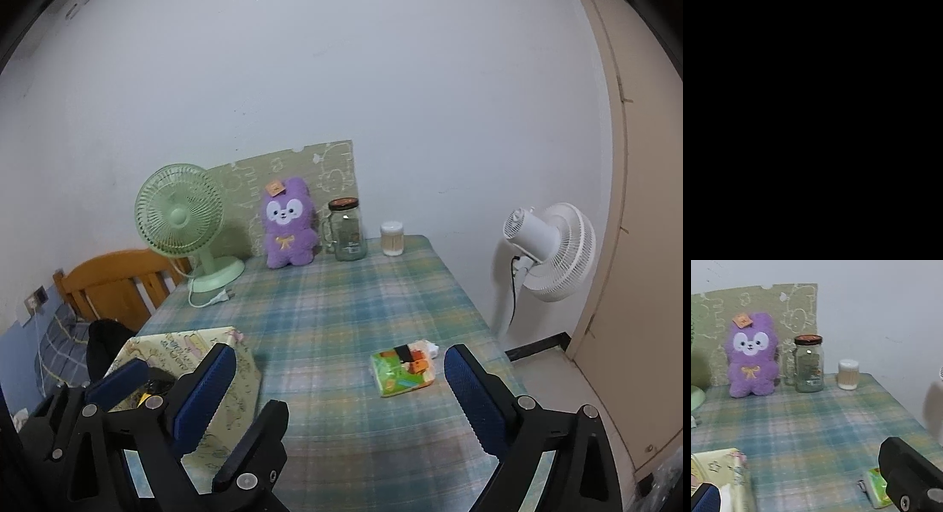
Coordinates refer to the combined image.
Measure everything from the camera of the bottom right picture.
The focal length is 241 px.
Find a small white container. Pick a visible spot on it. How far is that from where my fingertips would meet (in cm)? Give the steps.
Where the fingertips would meet: pixel (817, 479), depth ≈ 13.1 cm
Small white container: pixel (848, 375), depth ≈ 62.6 cm
Ahead = object depth − fingertip depth = 62.6 − 13.1 = 49.5 cm
Right of the fingertips ≈ 8.0 cm
Down from the fingertips ≈ -14.4 cm
Total distance = √(ahead² + right² + down²) = √(49.5² + 8.0² + (-14.4)²) = 52.2 cm
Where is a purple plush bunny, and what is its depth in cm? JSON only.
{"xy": [751, 357], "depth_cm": 57.0}
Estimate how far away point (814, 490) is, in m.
0.34
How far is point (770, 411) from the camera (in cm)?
54.5
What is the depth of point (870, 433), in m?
0.47
